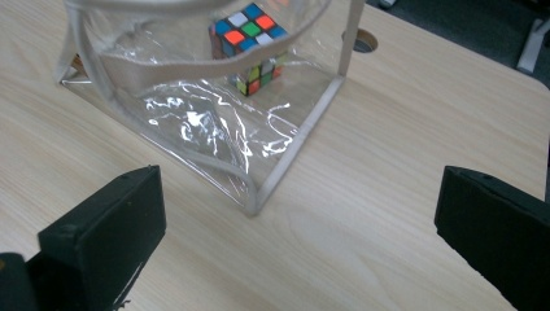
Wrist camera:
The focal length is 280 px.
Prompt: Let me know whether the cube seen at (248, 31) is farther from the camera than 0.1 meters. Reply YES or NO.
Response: YES

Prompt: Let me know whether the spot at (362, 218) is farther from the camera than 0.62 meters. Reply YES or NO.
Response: NO

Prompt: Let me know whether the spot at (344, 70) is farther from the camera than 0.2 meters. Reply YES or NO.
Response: YES

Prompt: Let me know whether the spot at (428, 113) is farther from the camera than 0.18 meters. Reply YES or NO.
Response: YES

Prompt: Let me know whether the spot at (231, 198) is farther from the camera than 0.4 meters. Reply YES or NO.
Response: NO

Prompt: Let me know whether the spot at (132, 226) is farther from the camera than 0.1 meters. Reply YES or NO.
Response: NO

